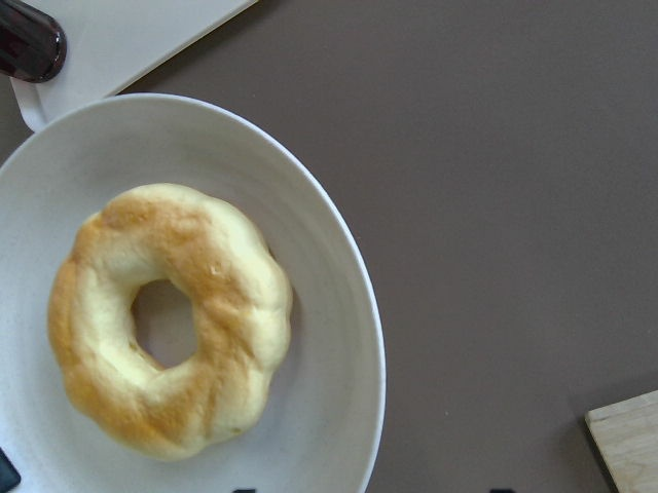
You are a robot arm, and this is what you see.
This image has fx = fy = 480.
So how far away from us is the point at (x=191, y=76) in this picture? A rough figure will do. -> From the viewpoint of this photo, the point at (x=191, y=76) is 0.40 meters away.
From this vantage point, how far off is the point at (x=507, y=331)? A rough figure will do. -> The z-distance from the camera to the point at (x=507, y=331) is 0.32 meters.
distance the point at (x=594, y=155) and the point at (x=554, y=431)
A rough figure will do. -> The actual distance between the point at (x=594, y=155) and the point at (x=554, y=431) is close to 0.18 meters.
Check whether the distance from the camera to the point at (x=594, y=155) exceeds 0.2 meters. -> Yes
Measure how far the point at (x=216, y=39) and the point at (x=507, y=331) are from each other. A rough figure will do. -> distance from the point at (x=216, y=39) to the point at (x=507, y=331) is roughly 0.32 meters
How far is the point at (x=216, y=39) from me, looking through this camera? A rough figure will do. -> The z-distance from the camera to the point at (x=216, y=39) is 0.39 meters.
